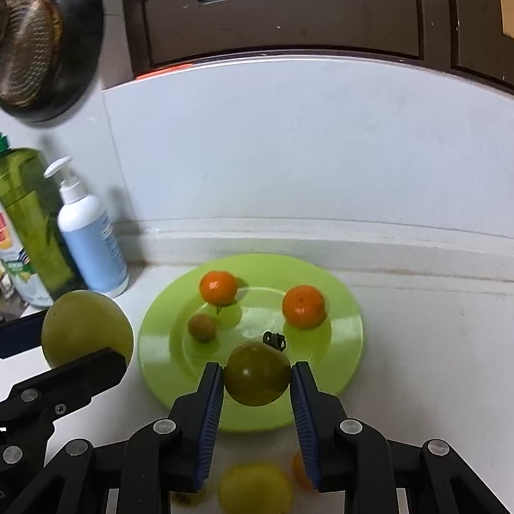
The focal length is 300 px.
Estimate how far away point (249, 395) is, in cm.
11.5
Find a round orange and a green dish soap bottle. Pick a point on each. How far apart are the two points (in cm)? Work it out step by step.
Round orange: pixel (218, 286), depth ≈ 30.8 cm
Green dish soap bottle: pixel (17, 205), depth ≈ 24.6 cm
Gap across the image ≈ 24.8 cm
Depth gap = 30.8 − 24.6 = 6.2 cm
Total distance = √(gap across the image² + depth gap²) = √(24.8² + 6.2²) = 25.6 cm
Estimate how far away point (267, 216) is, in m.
0.352
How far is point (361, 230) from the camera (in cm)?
34.1
